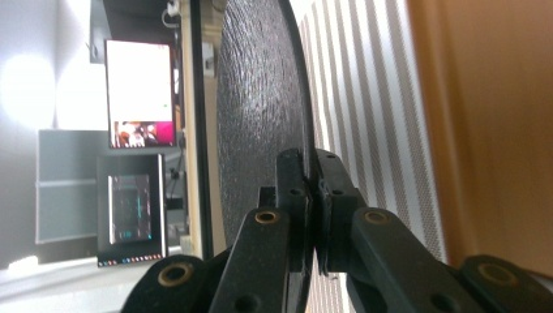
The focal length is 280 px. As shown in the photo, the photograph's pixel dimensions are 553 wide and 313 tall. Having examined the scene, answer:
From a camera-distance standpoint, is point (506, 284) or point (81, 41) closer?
point (506, 284)

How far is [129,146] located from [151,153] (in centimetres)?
12.4

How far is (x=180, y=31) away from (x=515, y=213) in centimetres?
171.5

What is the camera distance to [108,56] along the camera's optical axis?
1.56 meters

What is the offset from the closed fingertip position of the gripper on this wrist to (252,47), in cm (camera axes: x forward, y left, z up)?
(6.7, 2.6, 7.7)

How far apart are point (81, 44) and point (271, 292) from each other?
4.15 m

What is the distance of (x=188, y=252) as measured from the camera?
4.185 feet

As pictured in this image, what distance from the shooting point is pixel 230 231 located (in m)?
0.24

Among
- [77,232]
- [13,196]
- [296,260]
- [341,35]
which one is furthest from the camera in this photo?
[13,196]

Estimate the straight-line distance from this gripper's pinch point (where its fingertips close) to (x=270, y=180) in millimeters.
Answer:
57

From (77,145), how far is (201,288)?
2.10 m

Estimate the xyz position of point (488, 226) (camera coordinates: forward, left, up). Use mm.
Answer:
(149, -112, -37)

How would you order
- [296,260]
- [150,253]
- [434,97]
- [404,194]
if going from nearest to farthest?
[296,260] → [434,97] → [404,194] → [150,253]

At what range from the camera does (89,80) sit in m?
3.22

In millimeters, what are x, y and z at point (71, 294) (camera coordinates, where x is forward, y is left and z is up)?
(1273, 936, -628)

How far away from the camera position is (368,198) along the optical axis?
24.9 centimetres

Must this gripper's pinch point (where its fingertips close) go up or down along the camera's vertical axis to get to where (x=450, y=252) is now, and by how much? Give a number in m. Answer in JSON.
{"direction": "down", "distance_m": 0.048}

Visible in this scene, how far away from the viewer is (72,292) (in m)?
1.29

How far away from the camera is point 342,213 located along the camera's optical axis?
7.7 cm

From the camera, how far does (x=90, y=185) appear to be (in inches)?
68.53

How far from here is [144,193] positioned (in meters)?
1.60

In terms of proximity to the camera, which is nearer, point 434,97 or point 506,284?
point 506,284

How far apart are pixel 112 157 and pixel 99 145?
0.30 meters

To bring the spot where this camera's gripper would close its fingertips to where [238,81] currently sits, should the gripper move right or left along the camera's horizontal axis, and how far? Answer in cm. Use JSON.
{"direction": "left", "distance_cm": 3.9}

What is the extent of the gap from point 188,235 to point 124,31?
1347 mm

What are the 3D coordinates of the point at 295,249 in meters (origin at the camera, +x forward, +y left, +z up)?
(0.081, -0.005, -0.027)

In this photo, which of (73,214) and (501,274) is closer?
(501,274)
